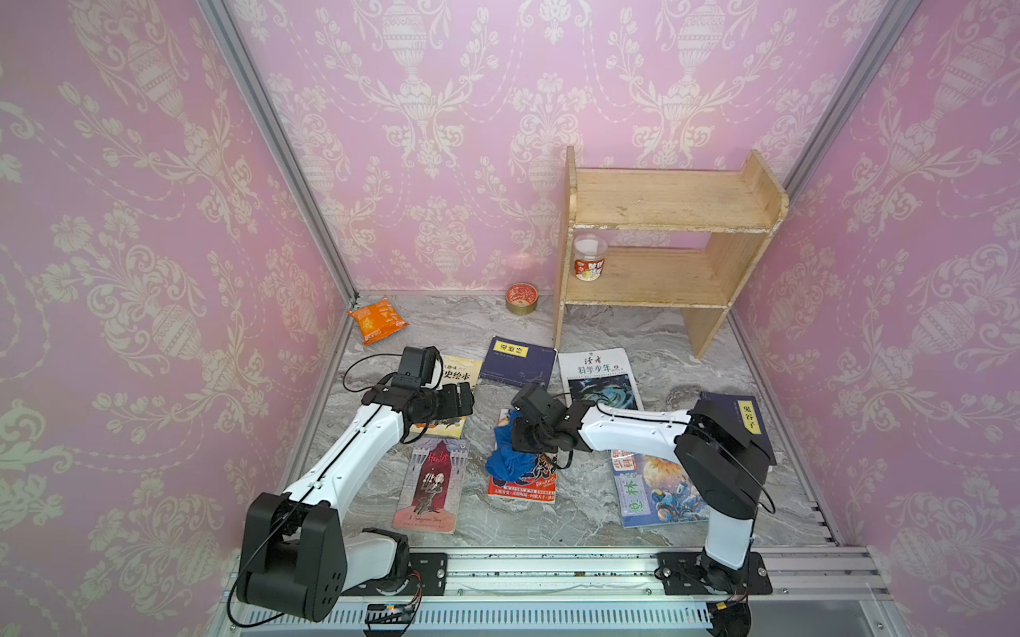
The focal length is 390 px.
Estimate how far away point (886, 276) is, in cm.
74.7
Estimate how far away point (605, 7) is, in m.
0.726
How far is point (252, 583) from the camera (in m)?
0.415
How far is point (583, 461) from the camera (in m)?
0.889
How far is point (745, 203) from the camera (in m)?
0.805
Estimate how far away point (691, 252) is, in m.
1.040
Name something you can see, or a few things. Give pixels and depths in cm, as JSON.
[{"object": "Hamlet purple red book", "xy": [429, 495], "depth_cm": 83.7}, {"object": "wooden two-tier shelf", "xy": [738, 210], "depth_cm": 78.8}, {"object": "orange snack bag", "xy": [377, 322], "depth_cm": 111.2}, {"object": "aluminium front rail", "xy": [554, 594], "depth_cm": 72.9}, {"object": "white red cup", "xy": [590, 250], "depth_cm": 94.5}]
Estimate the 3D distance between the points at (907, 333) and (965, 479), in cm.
24.0
